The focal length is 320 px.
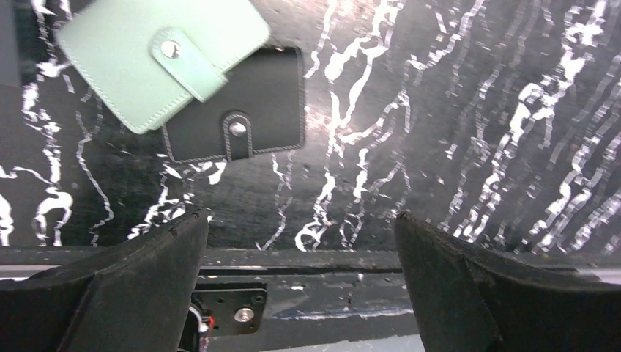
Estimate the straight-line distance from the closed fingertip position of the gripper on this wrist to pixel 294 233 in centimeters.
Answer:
17.4

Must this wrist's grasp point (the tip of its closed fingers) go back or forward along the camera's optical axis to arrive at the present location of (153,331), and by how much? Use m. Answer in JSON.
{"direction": "back", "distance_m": 0.053}

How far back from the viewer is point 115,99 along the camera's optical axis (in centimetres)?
18.6

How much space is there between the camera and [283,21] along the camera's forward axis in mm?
225

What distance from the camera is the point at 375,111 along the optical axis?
280 mm

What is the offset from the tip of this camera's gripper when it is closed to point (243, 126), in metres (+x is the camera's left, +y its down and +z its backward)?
(0.041, -0.055, -0.076)

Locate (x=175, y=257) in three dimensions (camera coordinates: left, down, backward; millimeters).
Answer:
(46, 28, -112)

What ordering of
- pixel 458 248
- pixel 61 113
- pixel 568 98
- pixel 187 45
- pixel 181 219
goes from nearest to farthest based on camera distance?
1. pixel 458 248
2. pixel 181 219
3. pixel 187 45
4. pixel 61 113
5. pixel 568 98

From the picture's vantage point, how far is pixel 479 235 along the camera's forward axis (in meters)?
0.41

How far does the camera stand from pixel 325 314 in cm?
39.2

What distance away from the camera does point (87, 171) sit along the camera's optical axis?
0.23 m

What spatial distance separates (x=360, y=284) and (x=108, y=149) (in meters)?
0.31

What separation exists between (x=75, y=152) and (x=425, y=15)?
287mm

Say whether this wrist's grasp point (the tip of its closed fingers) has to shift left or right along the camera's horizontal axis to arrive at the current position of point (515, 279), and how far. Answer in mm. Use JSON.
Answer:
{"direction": "right", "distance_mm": 49}

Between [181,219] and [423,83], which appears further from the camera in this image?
[423,83]

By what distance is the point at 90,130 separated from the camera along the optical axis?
0.732 feet

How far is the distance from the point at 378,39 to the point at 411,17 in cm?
3.2

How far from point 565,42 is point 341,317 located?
384mm

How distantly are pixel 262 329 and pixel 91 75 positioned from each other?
313mm

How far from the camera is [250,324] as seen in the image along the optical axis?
35.9 cm

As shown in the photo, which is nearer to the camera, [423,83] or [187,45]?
[187,45]

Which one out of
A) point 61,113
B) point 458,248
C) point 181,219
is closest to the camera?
point 458,248

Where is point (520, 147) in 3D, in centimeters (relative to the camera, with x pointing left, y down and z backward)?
(-24.3, -3.6, -35.3)

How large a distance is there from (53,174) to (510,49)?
1.305 ft

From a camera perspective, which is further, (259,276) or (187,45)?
(259,276)

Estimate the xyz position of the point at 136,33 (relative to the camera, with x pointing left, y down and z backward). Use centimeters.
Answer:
(9.6, -8.3, -17.9)

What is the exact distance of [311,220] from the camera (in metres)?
0.32
